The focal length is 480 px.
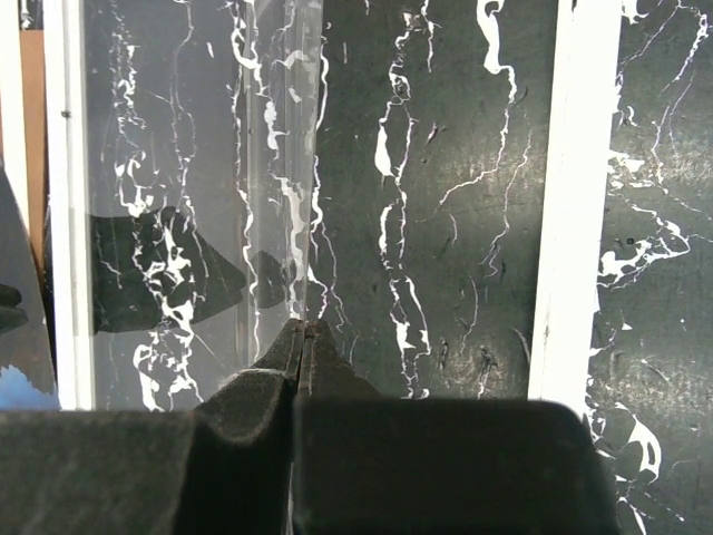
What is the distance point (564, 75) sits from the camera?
0.22 metres

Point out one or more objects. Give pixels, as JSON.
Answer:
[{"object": "clear pane", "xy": [182, 146]}]

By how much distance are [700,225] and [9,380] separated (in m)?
0.49

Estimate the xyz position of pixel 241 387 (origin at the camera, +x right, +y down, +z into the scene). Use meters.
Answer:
(-0.021, 0.022, 0.088)

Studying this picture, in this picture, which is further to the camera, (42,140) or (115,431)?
(42,140)

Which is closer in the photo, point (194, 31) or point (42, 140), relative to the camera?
point (194, 31)

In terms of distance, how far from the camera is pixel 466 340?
0.852 feet

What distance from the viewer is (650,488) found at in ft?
0.77

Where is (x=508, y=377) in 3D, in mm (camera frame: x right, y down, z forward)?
(78, 57, 254)

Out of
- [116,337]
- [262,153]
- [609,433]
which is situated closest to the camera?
[609,433]

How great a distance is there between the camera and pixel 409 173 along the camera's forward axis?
0.859ft

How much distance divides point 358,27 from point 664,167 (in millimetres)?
167

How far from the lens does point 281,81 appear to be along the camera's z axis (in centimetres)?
28.3

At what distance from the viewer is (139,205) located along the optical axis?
1.086ft

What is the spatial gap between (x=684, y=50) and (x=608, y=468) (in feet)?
0.64

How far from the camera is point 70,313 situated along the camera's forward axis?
0.33 m

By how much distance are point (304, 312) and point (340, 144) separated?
0.332ft

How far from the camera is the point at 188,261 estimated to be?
32.0 cm
